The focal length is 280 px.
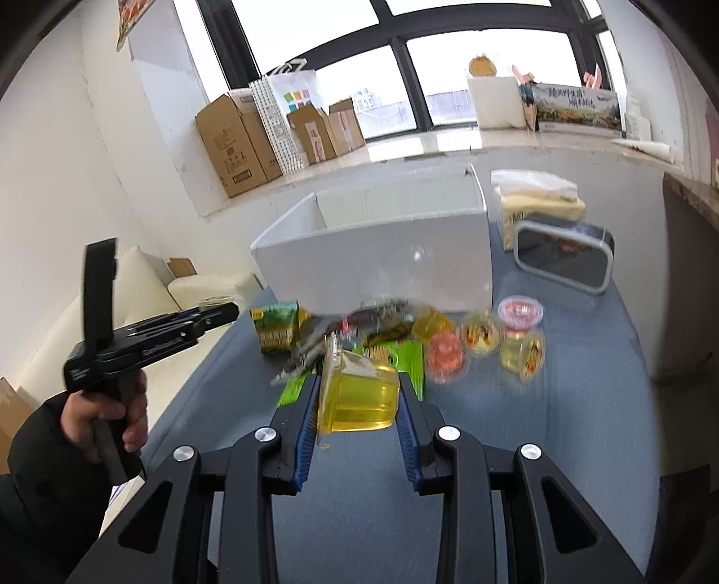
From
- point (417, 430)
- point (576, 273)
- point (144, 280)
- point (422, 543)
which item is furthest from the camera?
point (144, 280)

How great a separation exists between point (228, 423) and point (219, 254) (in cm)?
85.6

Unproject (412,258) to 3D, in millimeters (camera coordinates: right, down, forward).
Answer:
(59, -53, 272)

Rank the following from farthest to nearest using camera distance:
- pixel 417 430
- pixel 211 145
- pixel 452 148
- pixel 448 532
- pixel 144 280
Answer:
pixel 144 280, pixel 211 145, pixel 452 148, pixel 417 430, pixel 448 532

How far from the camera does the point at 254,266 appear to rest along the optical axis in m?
0.919

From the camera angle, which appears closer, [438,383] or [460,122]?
[438,383]

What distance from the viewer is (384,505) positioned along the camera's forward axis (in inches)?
6.58

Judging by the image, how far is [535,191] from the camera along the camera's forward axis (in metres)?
0.288

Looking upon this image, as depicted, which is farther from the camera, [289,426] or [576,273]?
[576,273]

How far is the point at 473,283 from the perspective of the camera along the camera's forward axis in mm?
269

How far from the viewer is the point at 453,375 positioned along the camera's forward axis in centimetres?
23.9

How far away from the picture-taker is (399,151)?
59.0cm

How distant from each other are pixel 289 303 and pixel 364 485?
0.223 m

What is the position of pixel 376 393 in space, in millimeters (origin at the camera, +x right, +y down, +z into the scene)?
(9, 34, 108)

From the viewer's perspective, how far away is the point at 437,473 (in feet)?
0.206

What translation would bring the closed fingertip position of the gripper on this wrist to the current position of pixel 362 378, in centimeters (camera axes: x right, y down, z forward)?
(0.2, -0.9, -2.1)

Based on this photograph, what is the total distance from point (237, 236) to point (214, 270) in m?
0.284

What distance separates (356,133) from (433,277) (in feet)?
2.801

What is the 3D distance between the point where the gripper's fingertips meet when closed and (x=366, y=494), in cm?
11.6

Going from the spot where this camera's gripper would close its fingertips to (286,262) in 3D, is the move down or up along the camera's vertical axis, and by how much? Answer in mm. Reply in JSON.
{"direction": "up", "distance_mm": 95}

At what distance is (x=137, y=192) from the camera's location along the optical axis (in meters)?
0.900

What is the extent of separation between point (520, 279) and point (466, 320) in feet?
0.420

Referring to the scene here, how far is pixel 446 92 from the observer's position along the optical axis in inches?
29.72

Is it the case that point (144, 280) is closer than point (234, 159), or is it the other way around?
point (234, 159)

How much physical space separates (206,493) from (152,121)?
3.738 ft

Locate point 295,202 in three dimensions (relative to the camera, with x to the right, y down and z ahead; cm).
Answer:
(-15.2, -28.2, 67.5)

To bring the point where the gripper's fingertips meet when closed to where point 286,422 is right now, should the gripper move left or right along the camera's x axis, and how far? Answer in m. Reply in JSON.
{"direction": "left", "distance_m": 0.023}
